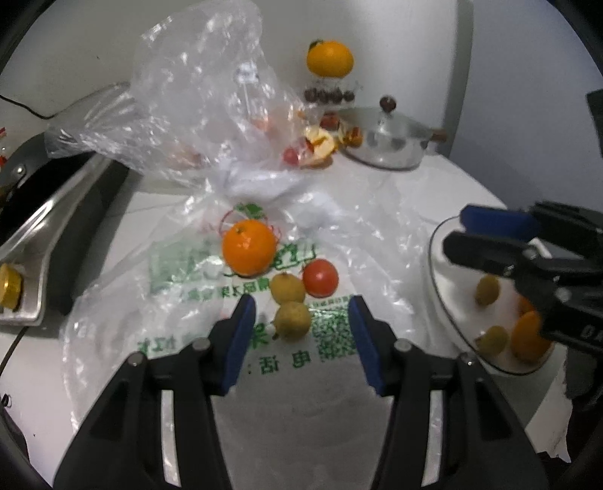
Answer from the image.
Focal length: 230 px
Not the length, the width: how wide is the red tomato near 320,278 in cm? 2.7 cm
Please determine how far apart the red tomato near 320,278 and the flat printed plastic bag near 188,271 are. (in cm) 11.4 cm
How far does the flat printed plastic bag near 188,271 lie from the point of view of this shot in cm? 18.5 cm
